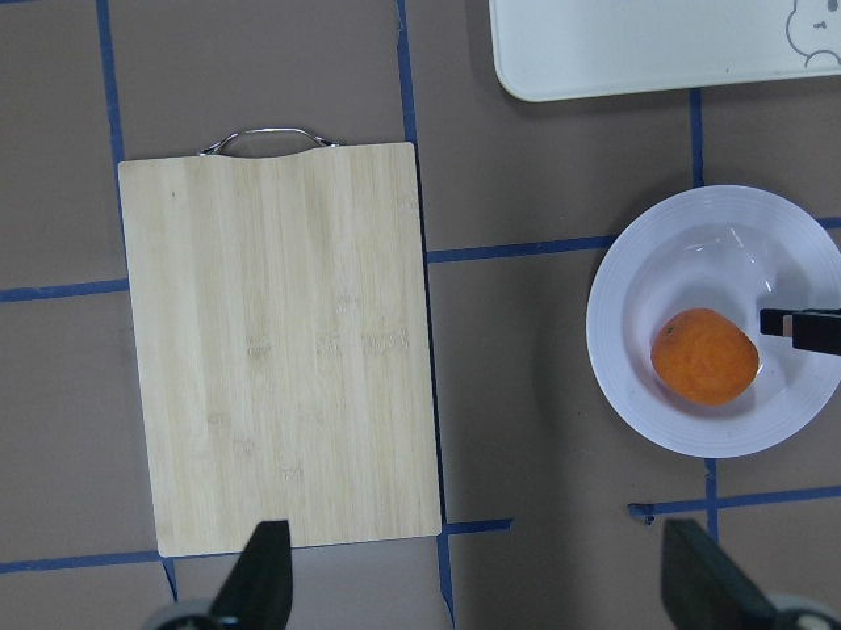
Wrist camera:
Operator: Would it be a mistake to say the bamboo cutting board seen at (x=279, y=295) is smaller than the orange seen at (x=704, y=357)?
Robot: yes
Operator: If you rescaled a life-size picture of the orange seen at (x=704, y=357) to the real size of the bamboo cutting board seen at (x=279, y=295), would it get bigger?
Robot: yes
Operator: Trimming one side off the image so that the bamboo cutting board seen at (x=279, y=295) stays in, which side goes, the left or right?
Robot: right
